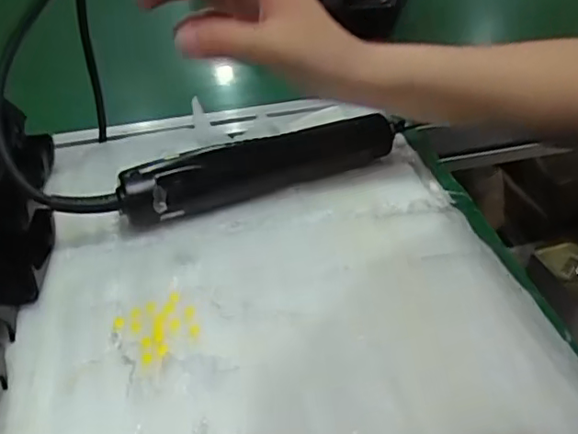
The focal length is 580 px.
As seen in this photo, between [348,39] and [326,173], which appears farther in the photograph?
[326,173]

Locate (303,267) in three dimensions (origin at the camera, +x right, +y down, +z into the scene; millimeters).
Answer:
(9, 30, 348)

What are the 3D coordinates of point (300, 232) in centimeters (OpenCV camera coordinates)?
(0.8, 1.0, 37.3)

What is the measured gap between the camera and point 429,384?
285mm

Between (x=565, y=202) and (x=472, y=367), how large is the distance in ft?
3.630

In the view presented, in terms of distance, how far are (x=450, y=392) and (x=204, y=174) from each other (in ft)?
0.654

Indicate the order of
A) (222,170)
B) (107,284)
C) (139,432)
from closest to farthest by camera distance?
(139,432) < (107,284) < (222,170)

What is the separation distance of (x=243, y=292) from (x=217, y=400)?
0.226 feet

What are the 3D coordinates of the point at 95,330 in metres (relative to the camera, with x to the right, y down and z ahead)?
(-0.105, 0.062, 0.314)

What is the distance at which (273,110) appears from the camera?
1.674 feet

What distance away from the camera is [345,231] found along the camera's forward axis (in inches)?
14.62

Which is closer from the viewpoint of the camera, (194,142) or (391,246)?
(391,246)

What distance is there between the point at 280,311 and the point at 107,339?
0.094 metres

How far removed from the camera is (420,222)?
384mm

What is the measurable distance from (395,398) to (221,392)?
3.36 inches

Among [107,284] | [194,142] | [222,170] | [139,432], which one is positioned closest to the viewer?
[139,432]

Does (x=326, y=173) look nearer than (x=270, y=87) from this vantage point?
Yes

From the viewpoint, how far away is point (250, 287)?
0.335 meters

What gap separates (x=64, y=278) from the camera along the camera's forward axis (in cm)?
34.7

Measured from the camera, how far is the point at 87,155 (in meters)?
0.444

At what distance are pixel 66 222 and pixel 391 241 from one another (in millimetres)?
210

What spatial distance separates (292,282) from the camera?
0.340 metres

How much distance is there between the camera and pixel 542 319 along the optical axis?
0.316 meters
